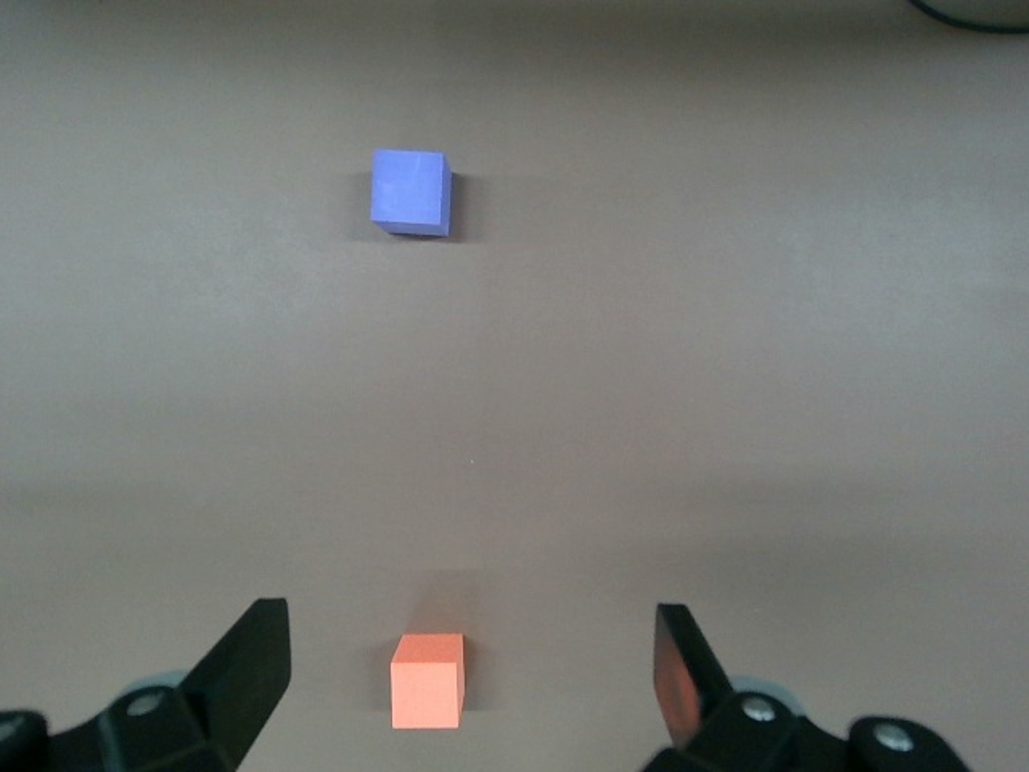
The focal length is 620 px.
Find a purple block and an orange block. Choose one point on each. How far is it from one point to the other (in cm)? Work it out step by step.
Purple block: pixel (410, 192), depth ≈ 52.9 cm
Orange block: pixel (428, 681), depth ≈ 56.9 cm
Gap across the image ≈ 43.6 cm
Depth gap = 56.9 − 52.9 = 4.0 cm
Distance = √(gap across the image² + depth gap²) = √(43.6² + 4.0²) = 43.8 cm
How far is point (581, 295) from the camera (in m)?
0.59
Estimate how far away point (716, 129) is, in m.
0.58
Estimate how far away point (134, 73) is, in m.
0.58
